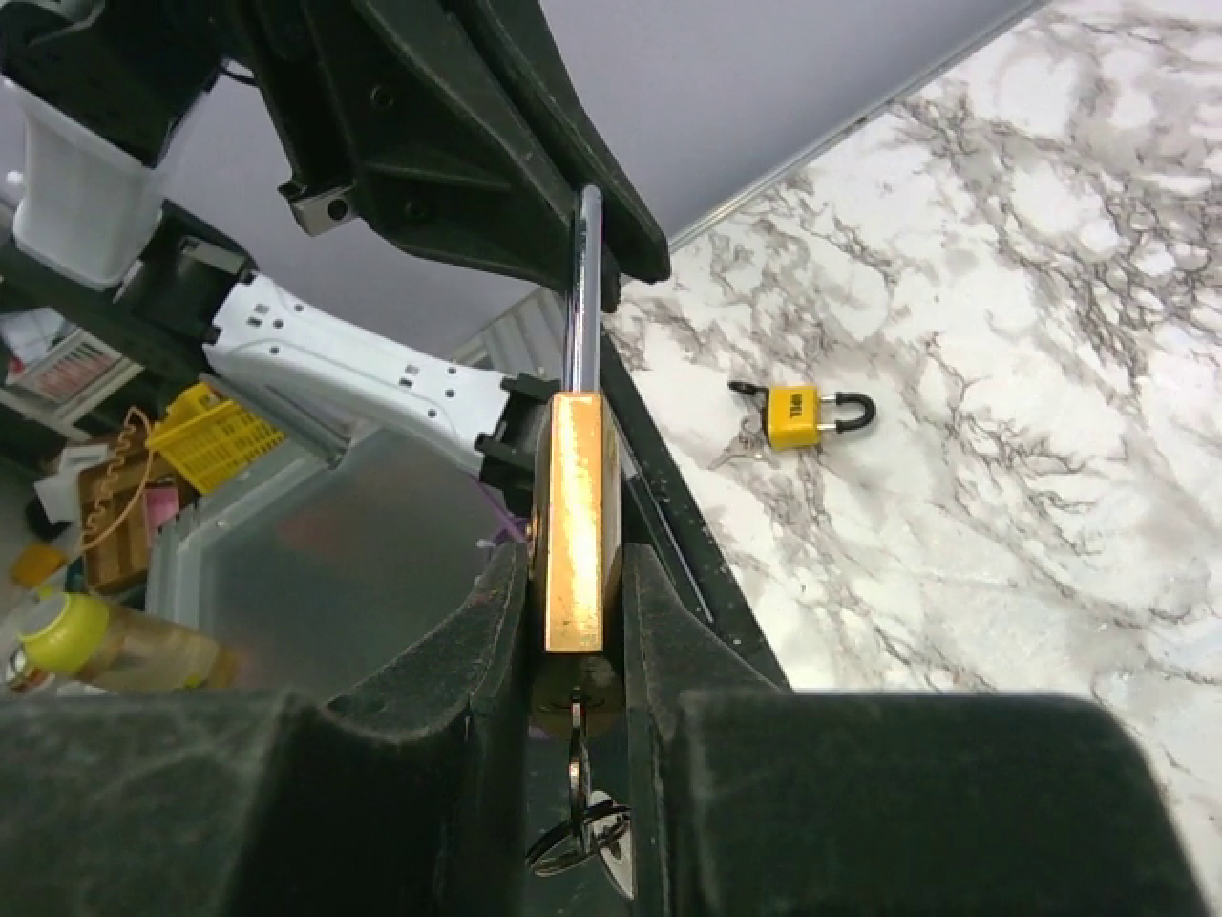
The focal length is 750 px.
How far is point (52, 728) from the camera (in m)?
0.033
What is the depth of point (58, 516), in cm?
203.6
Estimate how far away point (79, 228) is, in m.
0.391
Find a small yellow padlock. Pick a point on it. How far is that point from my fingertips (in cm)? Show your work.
Where the fingertips would meet: pixel (585, 562), depth ≈ 14.9 cm
Small yellow padlock: pixel (791, 409), depth ≈ 55.4 cm
Ahead = object depth − fingertip depth = 55.4 − 14.9 = 40.5 cm
Right of the fingertips ≈ 13.5 cm
Down from the fingertips ≈ -5.9 cm
Total distance = √(ahead² + right² + down²) = √(40.5² + 13.5² + (-5.9)²) = 43.1 cm
